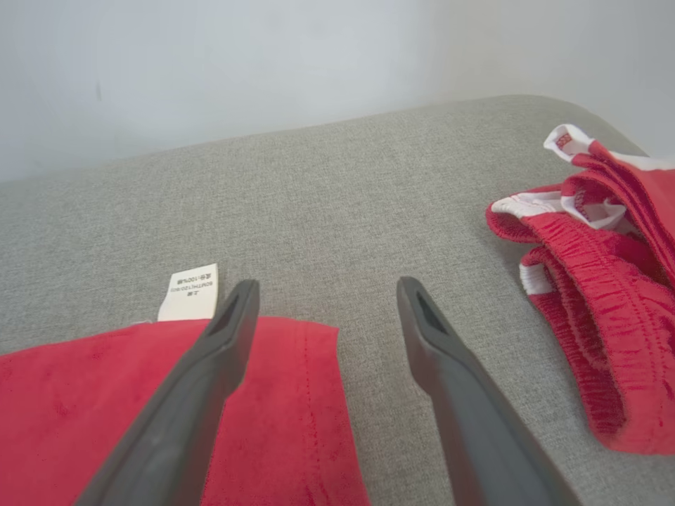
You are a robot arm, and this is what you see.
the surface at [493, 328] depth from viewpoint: 16.4 centimeters
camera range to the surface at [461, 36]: 41.8 centimeters
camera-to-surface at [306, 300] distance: 17.7 centimeters
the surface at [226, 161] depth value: 27.1 centimeters
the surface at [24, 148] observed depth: 41.1 centimeters
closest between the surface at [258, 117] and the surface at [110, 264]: The surface at [110, 264]
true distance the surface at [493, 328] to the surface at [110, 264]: 21.3 centimeters
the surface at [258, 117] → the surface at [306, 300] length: 33.7 centimeters
